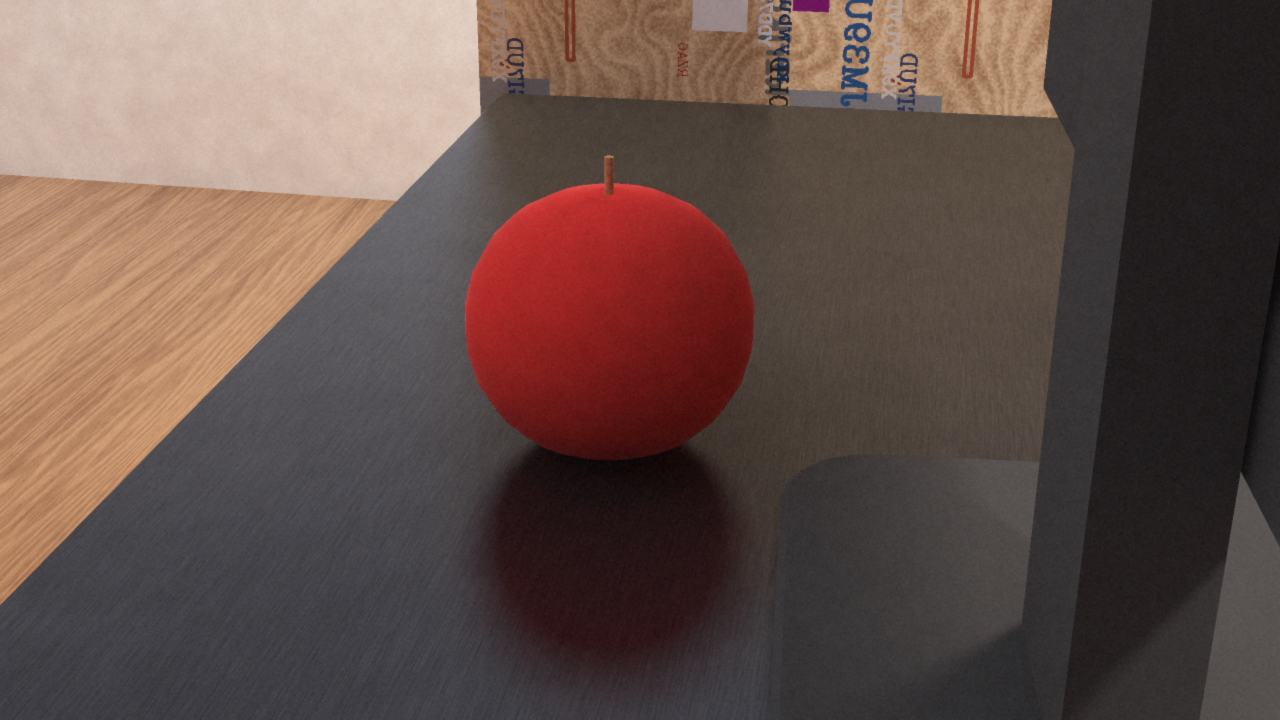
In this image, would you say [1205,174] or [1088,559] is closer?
[1205,174]

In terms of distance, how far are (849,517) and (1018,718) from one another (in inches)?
3.43

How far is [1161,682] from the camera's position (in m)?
0.302

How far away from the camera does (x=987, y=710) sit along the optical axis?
332 millimetres

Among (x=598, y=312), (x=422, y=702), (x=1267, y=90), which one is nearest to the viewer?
(x=1267, y=90)

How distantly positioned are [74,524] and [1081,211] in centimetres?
203.6

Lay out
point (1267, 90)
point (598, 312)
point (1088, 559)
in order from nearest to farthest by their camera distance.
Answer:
point (1267, 90)
point (1088, 559)
point (598, 312)

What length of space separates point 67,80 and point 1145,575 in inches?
137.86

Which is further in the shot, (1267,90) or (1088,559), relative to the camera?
(1088,559)

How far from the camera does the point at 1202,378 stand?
10.95 inches

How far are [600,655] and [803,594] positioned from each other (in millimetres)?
48

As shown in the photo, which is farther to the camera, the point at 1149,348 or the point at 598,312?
the point at 598,312

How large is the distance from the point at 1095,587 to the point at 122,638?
0.216 metres

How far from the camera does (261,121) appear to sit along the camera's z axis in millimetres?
3428

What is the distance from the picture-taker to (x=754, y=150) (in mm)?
745

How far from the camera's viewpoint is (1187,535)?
0.290 m

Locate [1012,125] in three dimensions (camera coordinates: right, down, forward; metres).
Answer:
(0.179, -0.112, 0.786)

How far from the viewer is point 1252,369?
27.6cm

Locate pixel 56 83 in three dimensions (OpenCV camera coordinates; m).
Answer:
(-1.242, -0.588, 3.489)

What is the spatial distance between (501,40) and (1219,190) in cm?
60.3

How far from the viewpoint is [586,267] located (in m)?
0.417

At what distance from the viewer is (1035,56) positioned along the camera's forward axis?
2.593ft

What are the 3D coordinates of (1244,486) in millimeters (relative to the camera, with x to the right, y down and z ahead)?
(156, 33, 423)
